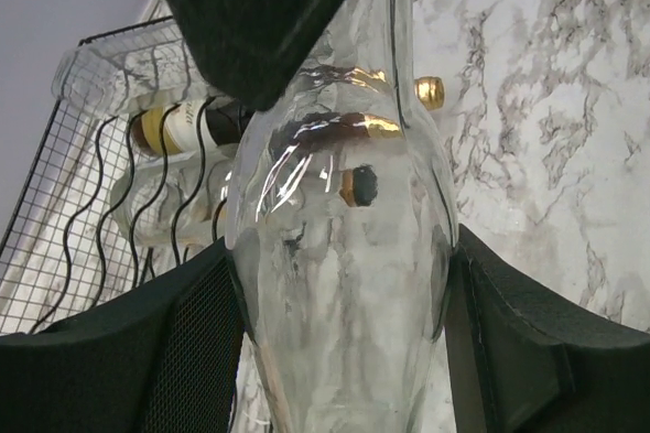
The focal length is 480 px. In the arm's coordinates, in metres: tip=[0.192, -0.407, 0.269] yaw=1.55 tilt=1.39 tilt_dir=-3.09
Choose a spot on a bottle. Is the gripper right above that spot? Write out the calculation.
Bottle: at (310, 295)
Where the gripper would land: (487, 350)
Gap right in the picture ≈ 0.007 m, ignoring height (the point only appears left of the landing spot because of the viewpoint)
Gap up in the picture ≈ -0.029 m, ignoring height (the point only appears above the landing spot because of the viewpoint)
Picture right, in the arm's axes = (cos(yaw), sin(yaw)) = (cos(1.55), sin(1.55)) = (0.021, 1.000)
Picture up, in the arm's axes = (-sin(yaw), cos(yaw)) = (-1.000, 0.021)
Move = gap right × picture right + gap up × picture up = 0.007 × (0.021, 1.000) + (-0.029) × (-1.000, 0.021) = (0.029, 0.006) m
Target = tip + move = (0.192, -0.407) + (0.029, 0.006) = (0.221, -0.401) m
Distance to move = √(0.029² + 0.006²) = 0.030 m
Lined up (within 0.02 m)? 0.030 ≥ 0.02, so no
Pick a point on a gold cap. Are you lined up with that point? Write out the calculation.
Gold cap: at (430, 86)
Where the gripper would land: (487, 350)
Gap right in the picture ≈ -0.011 m
Gap up in the picture ≈ 0.203 m
Picture right, in the arm's axes = (cos(yaw), sin(yaw)) = (cos(1.55), sin(1.55)) = (0.021, 1.000)
Picture up, in the arm's axes = (-sin(yaw), cos(yaw)) = (-1.000, 0.021)
Move = gap right × picture right + gap up × picture up = -0.011 × (0.021, 1.000) + 0.203 × (-1.000, 0.021) = (-0.203, -0.007) m
Target = tip + move = (0.192, -0.407) + (-0.203, -0.007) = (-0.011, -0.414) m
Distance to move = √((-0.203)² + (-0.007)²) = 0.203 m
Lined up (within 0.02 m)? 0.203 ≥ 0.02, so no
